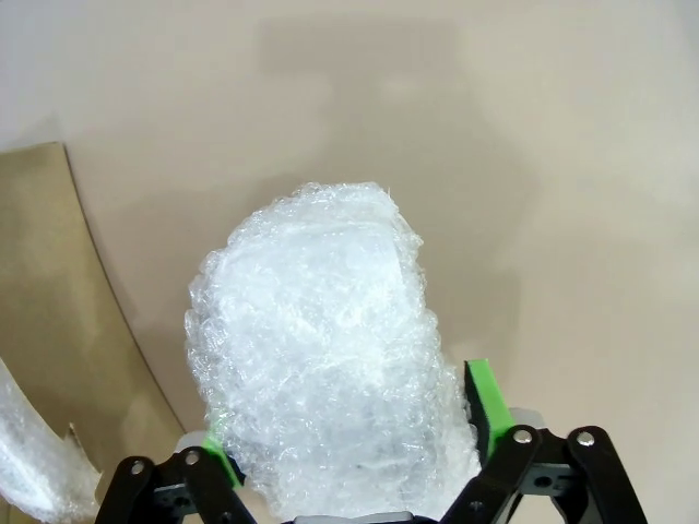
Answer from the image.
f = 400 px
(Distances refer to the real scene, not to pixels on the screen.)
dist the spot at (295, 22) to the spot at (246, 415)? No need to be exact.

about 0.14 meters

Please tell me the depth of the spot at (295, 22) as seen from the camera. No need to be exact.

about 0.13 meters

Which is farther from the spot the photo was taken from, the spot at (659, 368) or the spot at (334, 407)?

the spot at (659, 368)

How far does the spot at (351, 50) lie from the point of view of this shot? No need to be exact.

about 0.14 meters

